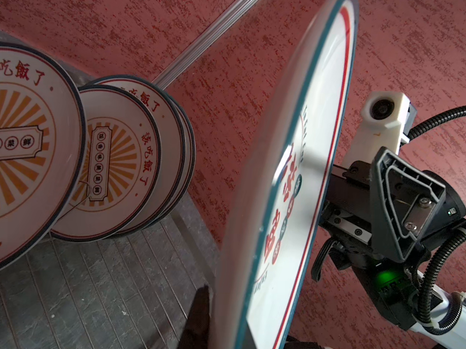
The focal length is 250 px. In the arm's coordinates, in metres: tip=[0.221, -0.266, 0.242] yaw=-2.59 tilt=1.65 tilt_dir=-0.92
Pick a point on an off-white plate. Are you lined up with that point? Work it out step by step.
Off-white plate: pixel (122, 155)
Where the gripper would land if it went straight down: below the image
Offset right in the image ≈ -0.057 m
Offset up in the image ≈ 0.224 m
Image right, in the arm's axes = (cos(yaw), sin(yaw)) = (cos(-2.59), sin(-2.59)) = (-0.852, -0.524)
Image up, in the arm's axes = (-sin(yaw), cos(yaw)) = (0.524, -0.852)
Move = offset right · image right + offset up · image up = -0.057 · (-0.852, -0.524) + 0.224 · (0.524, -0.852) = (0.166, -0.161) m
Goal = tip + move = (0.221, -0.266) + (0.166, -0.161) = (0.387, -0.427) m
Distance to move = √(0.166² + (-0.161)²) = 0.231 m
Lined up (within 0.02 m)? 0.231 ≥ 0.02, so no
